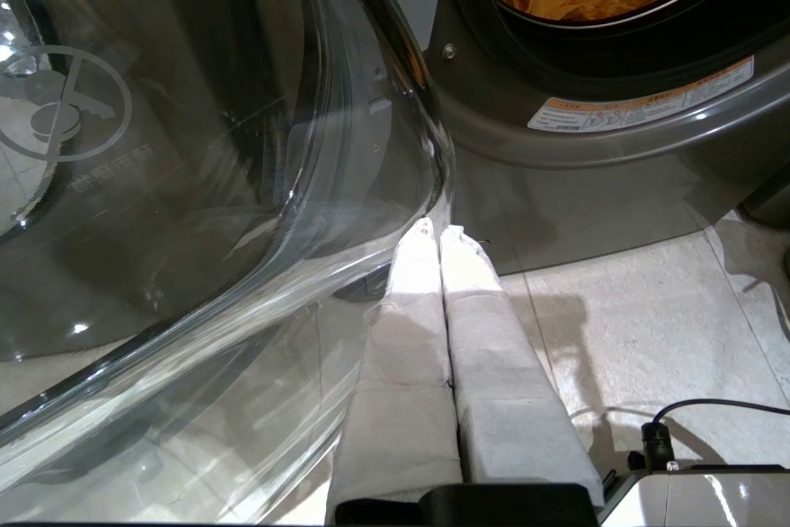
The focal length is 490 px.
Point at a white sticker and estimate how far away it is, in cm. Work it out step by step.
Pixel: (562, 116)
Edges: (527, 125), (749, 79)
Size in pixels = sqrt((749 - 527)^2 + (125 - 79)^2) = 227 px
True size: about 25.4 cm
Depth = focal length * true size / size in pixels = 490 * 25.4 / 227 = 54.8 cm
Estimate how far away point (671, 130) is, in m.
0.56
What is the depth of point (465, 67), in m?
0.44
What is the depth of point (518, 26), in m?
0.49
